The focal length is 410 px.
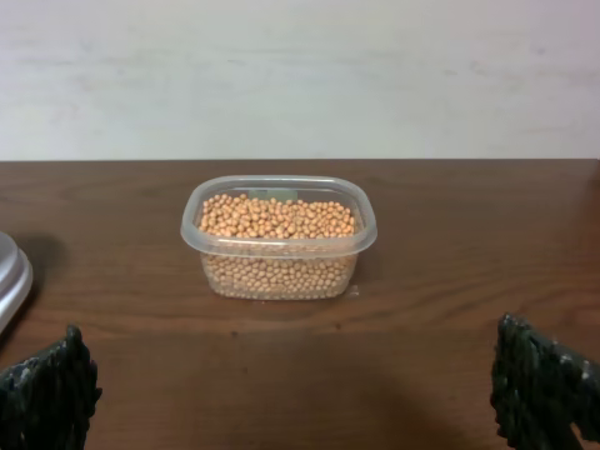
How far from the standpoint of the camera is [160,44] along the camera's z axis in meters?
0.507

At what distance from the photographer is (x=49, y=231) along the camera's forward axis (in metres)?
0.423

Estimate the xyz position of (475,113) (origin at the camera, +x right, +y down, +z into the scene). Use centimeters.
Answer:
(25.7, -16.4, 60.3)

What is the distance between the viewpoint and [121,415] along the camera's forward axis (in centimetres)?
25.3

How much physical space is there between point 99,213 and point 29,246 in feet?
0.272

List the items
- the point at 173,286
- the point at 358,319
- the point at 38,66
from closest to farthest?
1. the point at 358,319
2. the point at 173,286
3. the point at 38,66

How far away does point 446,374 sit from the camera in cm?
29.4

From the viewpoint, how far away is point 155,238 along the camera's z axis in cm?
42.1

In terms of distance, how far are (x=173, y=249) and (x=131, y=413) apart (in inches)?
7.14

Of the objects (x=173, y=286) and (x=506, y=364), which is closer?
(x=506, y=364)

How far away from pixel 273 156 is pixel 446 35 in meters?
0.286

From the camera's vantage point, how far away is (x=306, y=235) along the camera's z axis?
352 millimetres

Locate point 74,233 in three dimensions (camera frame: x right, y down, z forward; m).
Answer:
(-0.242, 0.009, 0.423)

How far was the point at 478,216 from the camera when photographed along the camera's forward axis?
1.605 ft

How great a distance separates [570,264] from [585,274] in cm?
1.7

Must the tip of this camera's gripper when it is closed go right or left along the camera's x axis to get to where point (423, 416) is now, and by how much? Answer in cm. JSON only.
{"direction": "right", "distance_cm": 8.3}

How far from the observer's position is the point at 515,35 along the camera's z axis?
0.553m

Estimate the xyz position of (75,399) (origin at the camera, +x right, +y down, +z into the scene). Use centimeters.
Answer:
(-5.0, 3.9, 8.7)

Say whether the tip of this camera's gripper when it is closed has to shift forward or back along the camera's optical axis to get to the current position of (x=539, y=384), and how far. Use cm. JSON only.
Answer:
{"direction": "back", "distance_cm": 1.9}

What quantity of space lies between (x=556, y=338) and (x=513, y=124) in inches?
15.55

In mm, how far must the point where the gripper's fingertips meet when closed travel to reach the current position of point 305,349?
221

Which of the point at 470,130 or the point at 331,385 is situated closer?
the point at 331,385

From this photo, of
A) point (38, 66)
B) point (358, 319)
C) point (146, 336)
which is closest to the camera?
point (146, 336)

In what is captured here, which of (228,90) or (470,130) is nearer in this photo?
(228,90)

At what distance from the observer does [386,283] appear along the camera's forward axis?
378 millimetres

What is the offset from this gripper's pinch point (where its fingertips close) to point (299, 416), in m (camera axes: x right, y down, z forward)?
(0.003, 0.089, 0.165)

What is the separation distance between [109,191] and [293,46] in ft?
0.988
